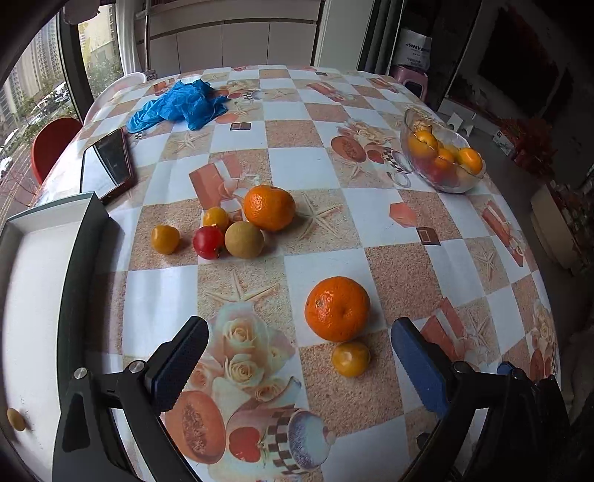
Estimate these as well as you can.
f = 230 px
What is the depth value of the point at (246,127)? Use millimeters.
246 millimeters
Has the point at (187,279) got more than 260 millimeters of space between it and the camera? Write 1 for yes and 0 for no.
0
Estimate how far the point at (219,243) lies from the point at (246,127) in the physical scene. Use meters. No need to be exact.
0.18 meters
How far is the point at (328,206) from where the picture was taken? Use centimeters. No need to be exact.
20 centimeters
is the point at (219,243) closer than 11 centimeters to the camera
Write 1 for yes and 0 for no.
0
